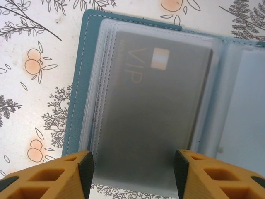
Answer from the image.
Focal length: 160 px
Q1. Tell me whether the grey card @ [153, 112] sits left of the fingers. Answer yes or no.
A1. no

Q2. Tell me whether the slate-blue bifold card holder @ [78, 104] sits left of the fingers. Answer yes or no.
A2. yes

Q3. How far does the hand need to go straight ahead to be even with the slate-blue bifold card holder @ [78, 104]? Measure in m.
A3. 0.020 meters along the approach axis.

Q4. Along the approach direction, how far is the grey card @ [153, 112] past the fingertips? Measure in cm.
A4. Looks like 1.3 centimeters.

